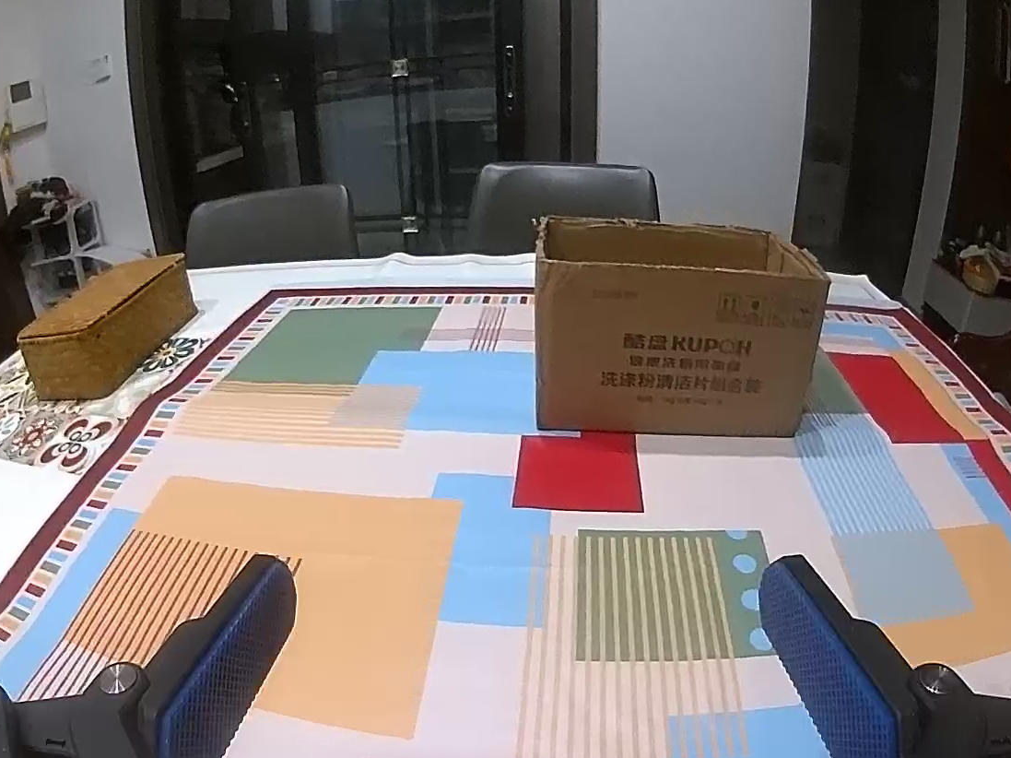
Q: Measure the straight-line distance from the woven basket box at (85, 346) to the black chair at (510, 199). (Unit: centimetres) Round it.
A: 83 centimetres
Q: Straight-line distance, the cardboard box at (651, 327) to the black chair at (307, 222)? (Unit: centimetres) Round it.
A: 79 centimetres
